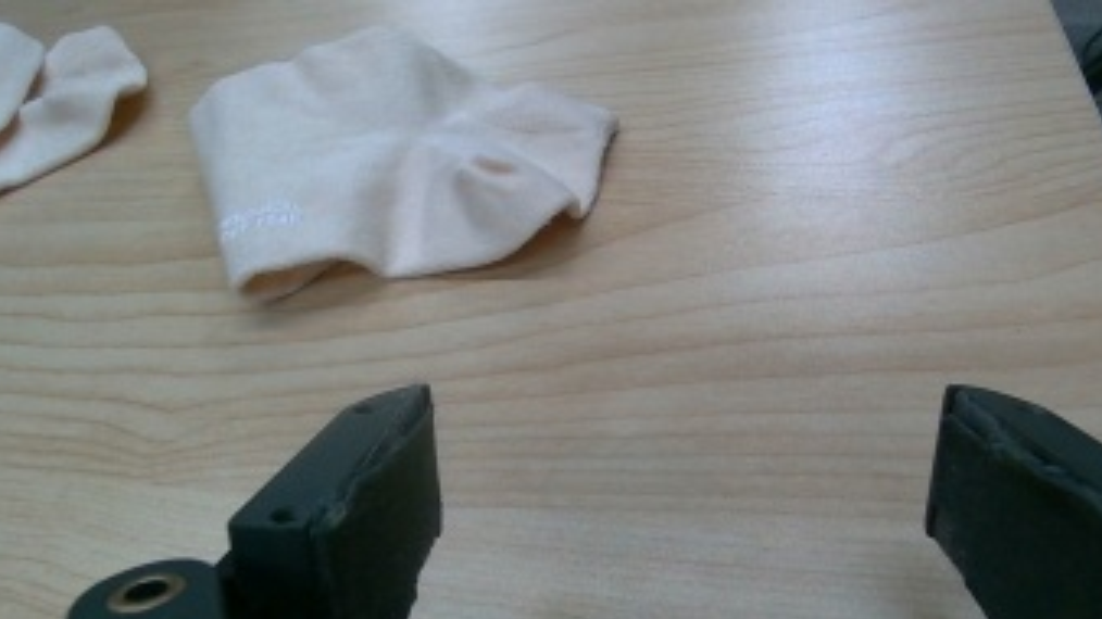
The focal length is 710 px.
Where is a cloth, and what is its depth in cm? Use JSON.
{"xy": [396, 167], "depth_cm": 18.6}
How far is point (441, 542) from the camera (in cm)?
12.9
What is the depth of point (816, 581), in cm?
11.4
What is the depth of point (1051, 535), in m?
0.072
